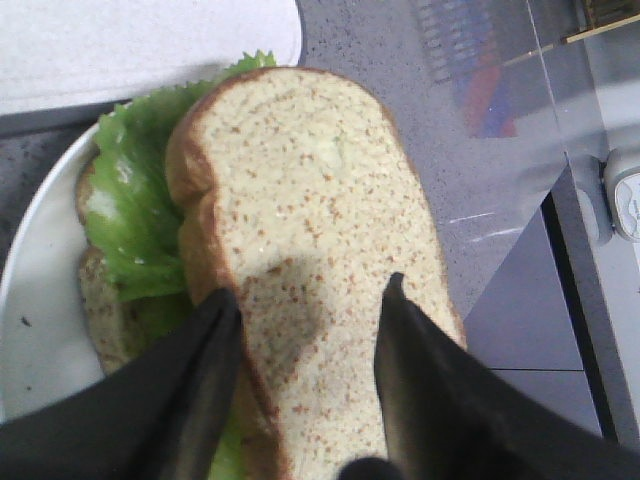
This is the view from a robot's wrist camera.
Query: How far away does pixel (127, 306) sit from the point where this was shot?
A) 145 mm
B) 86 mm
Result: A
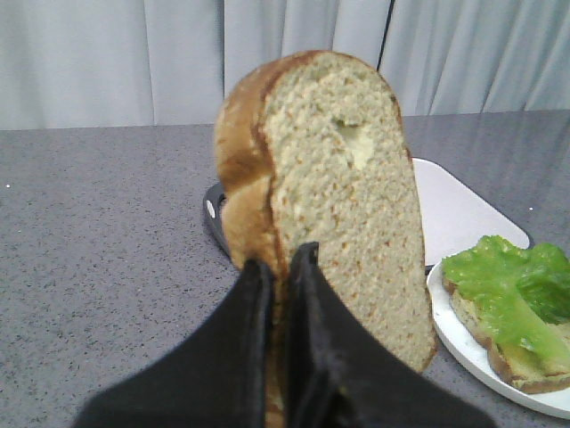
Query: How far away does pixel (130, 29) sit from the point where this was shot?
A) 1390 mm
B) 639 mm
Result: B
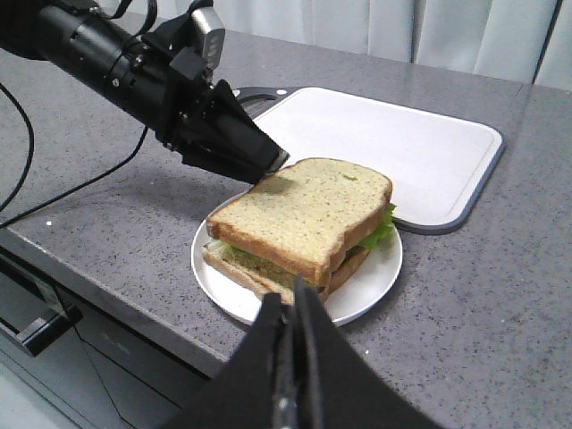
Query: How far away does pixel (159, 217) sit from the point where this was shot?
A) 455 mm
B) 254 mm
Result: A
